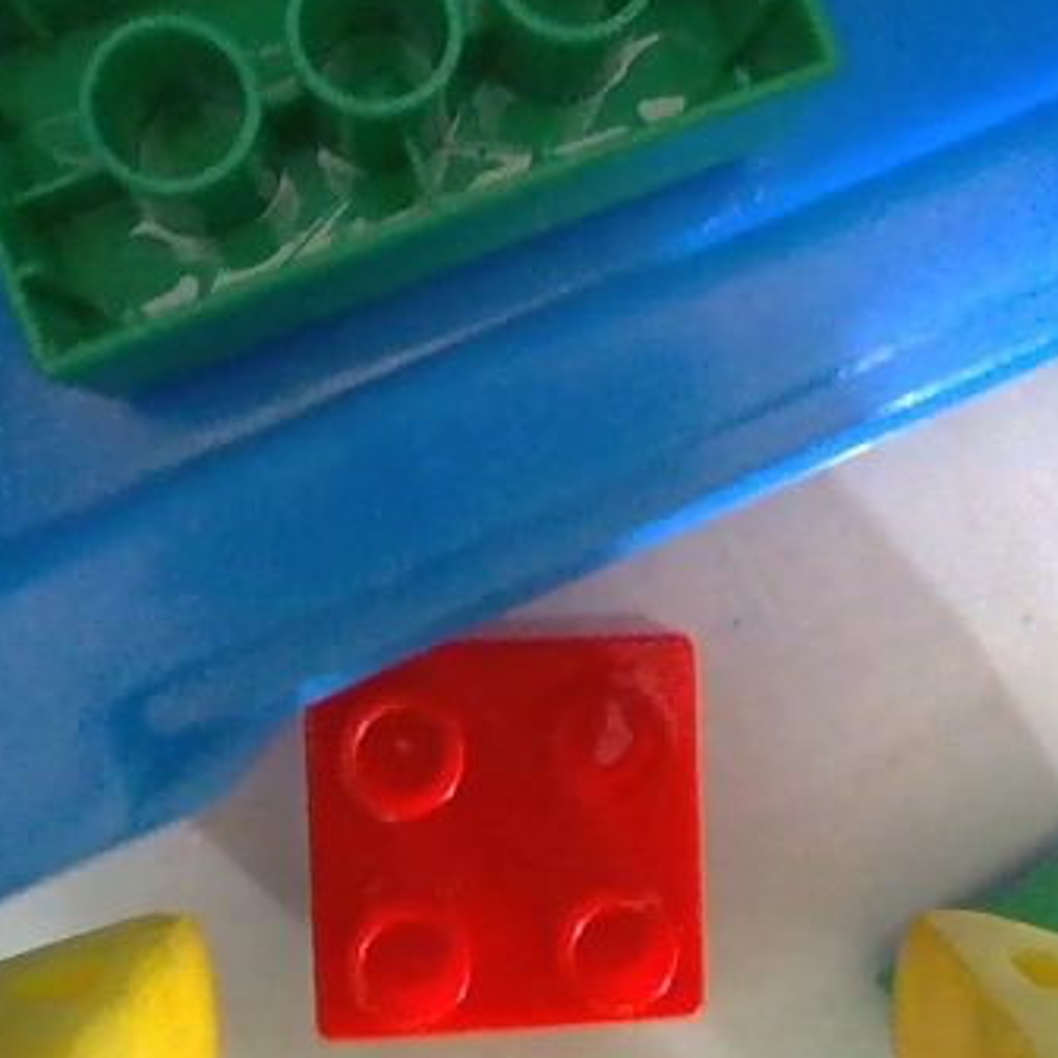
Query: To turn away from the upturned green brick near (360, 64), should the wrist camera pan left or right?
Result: Right.
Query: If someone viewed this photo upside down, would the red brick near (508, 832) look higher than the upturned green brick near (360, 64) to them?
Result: Yes.
